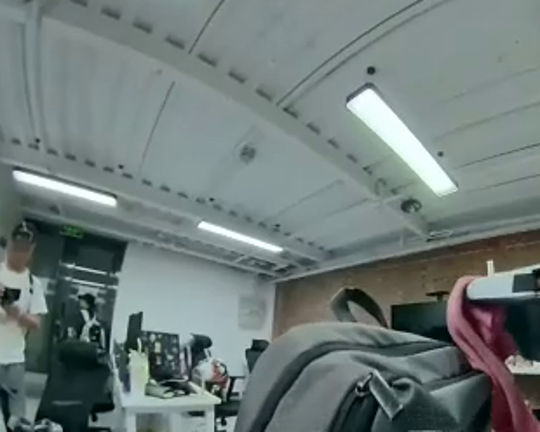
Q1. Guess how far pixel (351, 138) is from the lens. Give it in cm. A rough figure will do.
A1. 239 cm

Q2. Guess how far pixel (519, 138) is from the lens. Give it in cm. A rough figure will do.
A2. 168 cm

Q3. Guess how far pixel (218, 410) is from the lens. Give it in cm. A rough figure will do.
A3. 226 cm

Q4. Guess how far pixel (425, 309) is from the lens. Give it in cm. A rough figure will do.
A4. 243 cm

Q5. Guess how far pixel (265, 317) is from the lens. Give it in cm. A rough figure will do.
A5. 519 cm

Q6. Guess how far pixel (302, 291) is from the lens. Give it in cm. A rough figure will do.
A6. 512 cm

